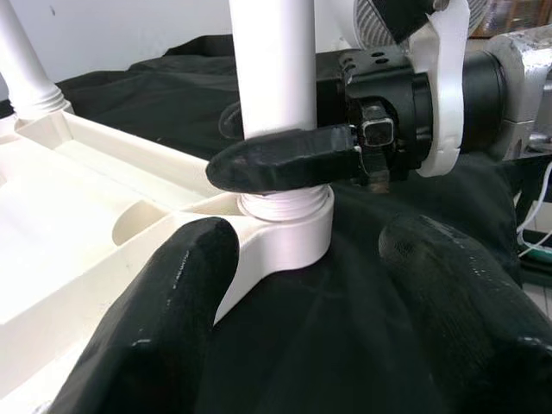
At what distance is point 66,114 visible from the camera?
35.0 cm

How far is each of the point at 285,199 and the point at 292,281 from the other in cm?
5.2

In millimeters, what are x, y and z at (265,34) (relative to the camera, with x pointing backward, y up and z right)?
(-140, 69, -5)

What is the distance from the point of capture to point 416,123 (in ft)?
0.468

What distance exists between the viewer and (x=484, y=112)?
0.143 m

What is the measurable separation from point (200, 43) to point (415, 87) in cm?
63.9

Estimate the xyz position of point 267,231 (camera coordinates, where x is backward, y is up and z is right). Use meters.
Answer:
(-0.184, -0.013, -0.006)

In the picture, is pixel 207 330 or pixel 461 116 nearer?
pixel 207 330

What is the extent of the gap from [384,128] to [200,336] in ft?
0.355

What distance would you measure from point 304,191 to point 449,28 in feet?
0.299

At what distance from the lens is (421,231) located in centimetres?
8.4

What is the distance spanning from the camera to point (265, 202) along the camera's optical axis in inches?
7.00

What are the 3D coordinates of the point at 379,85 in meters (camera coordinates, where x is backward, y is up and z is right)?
(-0.138, 0.048, 0.040)

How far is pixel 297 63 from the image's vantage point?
14.8cm

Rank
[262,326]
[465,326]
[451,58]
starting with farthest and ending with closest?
[262,326] > [451,58] > [465,326]

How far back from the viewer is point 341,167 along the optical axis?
0.144 meters

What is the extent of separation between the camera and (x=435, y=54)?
5.11 inches

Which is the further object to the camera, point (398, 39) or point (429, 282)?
point (398, 39)

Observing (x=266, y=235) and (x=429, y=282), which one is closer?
(x=429, y=282)

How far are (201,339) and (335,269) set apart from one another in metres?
0.144

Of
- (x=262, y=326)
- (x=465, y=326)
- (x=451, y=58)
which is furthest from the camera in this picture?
(x=262, y=326)

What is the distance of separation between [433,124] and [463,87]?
0.018 metres

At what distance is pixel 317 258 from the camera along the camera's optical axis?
0.673 feet
